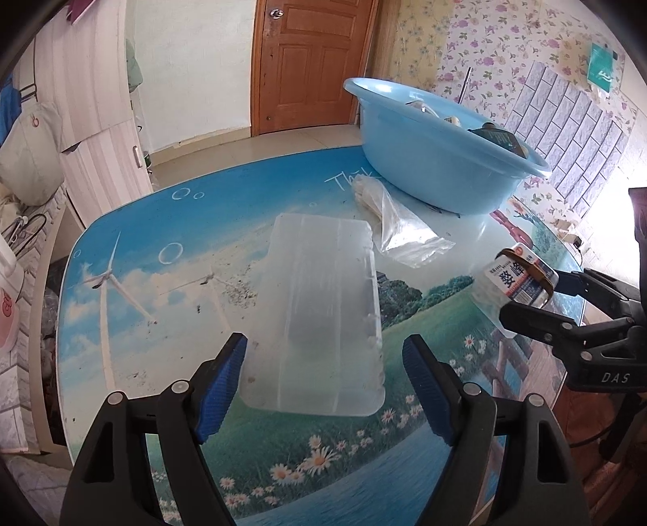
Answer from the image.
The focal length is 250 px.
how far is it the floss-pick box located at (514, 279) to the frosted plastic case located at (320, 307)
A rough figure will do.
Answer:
From the floss-pick box located at (514, 279) to the frosted plastic case located at (320, 307) it is 13 cm.
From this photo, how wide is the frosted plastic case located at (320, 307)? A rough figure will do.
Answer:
The breadth of the frosted plastic case located at (320, 307) is about 8 cm.
